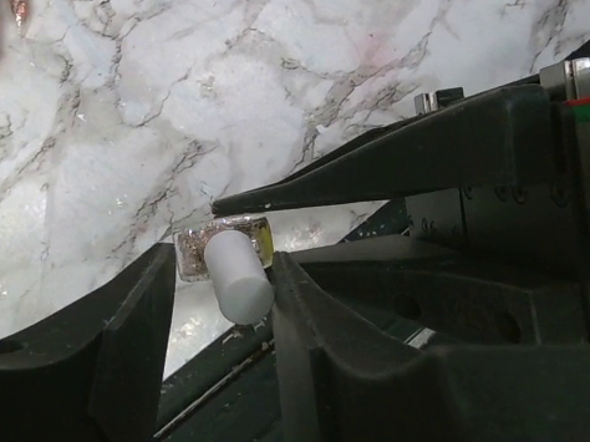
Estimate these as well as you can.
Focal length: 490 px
<question>Are my fingertips within 2 inches of the white cap at (243, 289)?</question>
<answer>yes</answer>
